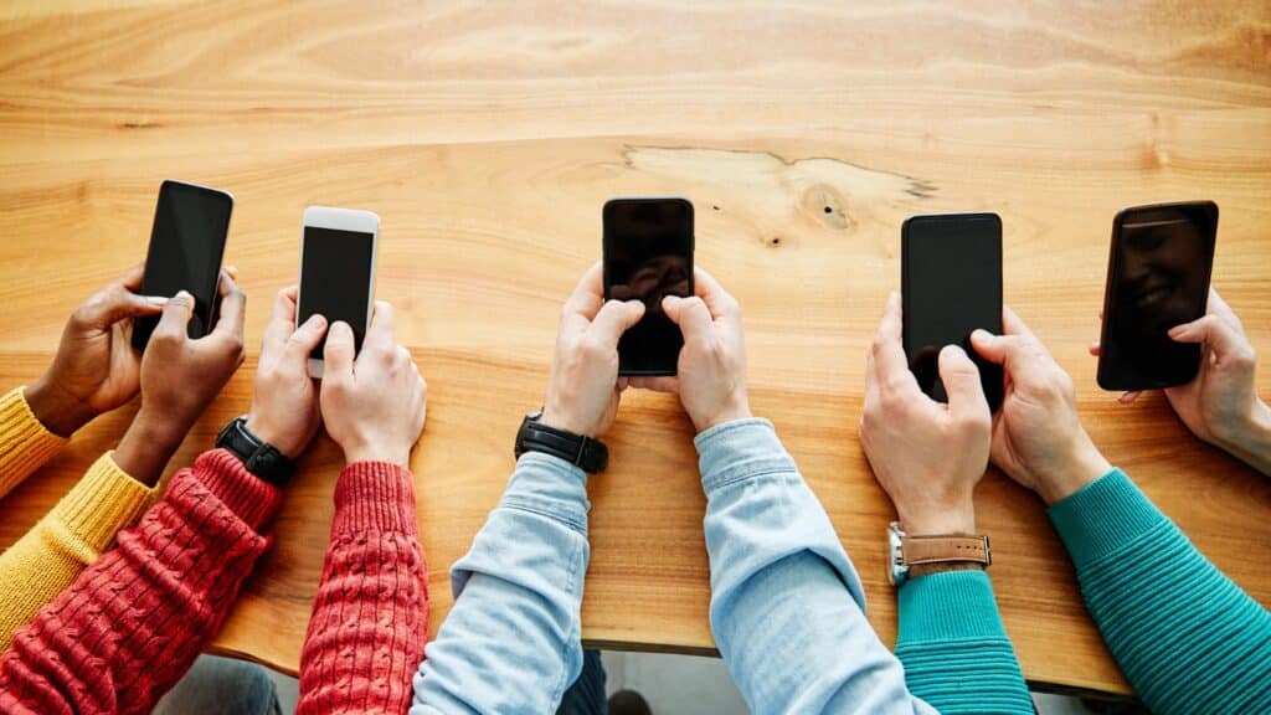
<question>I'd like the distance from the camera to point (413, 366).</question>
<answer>29 in</answer>
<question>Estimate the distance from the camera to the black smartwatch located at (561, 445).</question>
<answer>26 in</answer>
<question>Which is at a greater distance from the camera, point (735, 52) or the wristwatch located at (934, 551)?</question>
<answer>Point (735, 52)</answer>
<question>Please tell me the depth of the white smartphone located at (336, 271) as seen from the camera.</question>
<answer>28 in</answer>
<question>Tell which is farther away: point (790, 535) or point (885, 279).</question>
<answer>Point (885, 279)</answer>
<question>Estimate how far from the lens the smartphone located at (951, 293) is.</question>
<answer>27 in</answer>
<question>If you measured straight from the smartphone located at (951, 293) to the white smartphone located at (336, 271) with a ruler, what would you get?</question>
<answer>19 in</answer>
